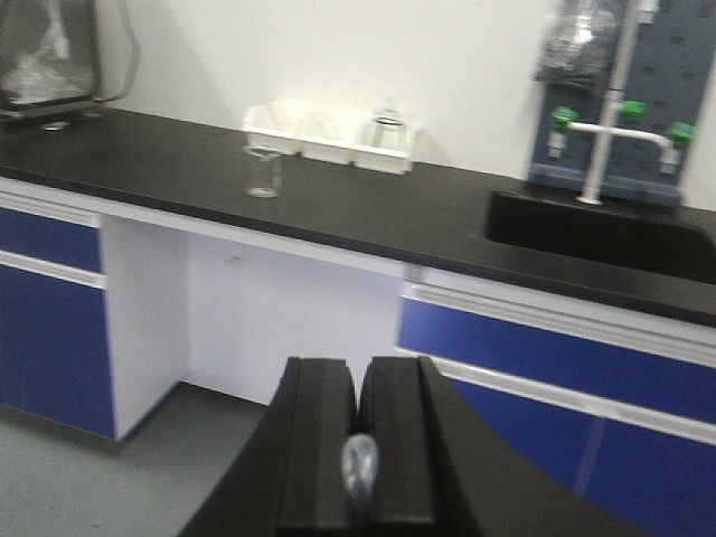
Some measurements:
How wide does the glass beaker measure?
Best guess: 2.8 inches.
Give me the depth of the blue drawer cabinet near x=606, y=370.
I'd say 37.9 inches.
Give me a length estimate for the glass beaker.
My estimate is 4.3 inches.
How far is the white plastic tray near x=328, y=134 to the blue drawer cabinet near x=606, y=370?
I get 40.9 inches.
